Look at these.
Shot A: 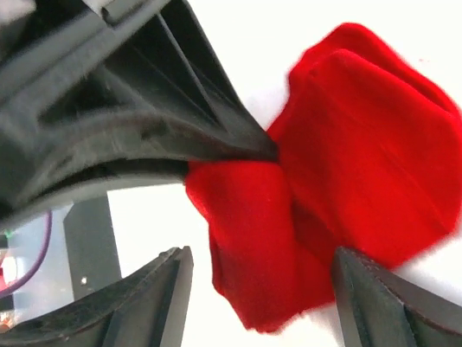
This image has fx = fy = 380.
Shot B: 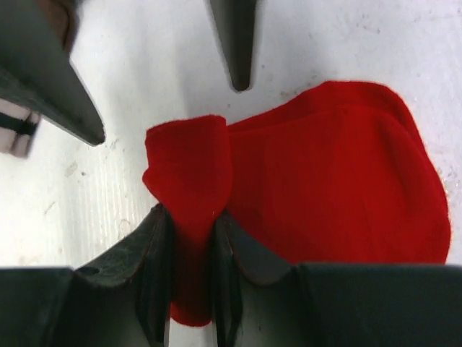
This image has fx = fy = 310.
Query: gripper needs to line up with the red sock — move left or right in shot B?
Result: right
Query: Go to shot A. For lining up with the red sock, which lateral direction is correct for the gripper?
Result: right
